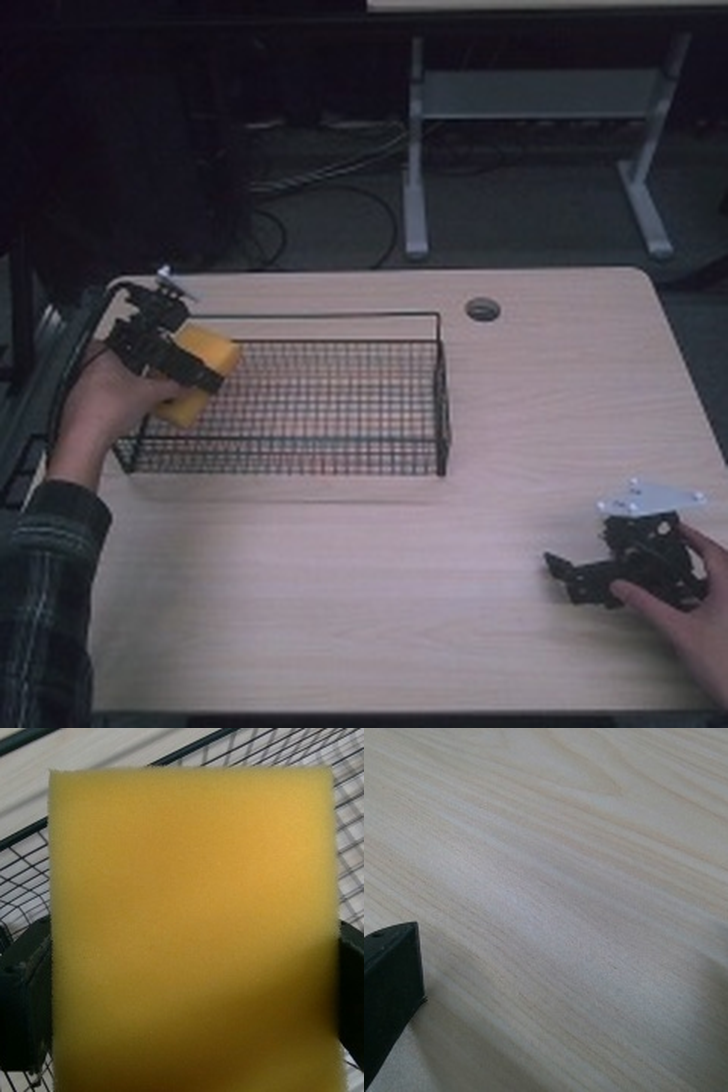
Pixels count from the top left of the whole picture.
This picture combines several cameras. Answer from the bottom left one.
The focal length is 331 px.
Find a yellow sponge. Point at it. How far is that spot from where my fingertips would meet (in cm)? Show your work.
Where the fingertips would meet: pixel (186, 931), depth ≈ 11.4 cm
Yellow sponge: pixel (193, 925), depth ≈ 7.4 cm
Ahead = object depth - fingertip depth = 7.4 - 11.4 = -4.0 cm
Right of the fingertips ≈ -0.2 cm
Down from the fingertips ≈ -0.4 cm
Total distance = sqrt(ahead^2 + right^2 + down^2) = sqrt((-4.0)^2 + (-0.2)^2 + (-0.4)^2) = 4.0 cm
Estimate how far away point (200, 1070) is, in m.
0.074
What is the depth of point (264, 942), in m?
0.075
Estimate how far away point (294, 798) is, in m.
0.074
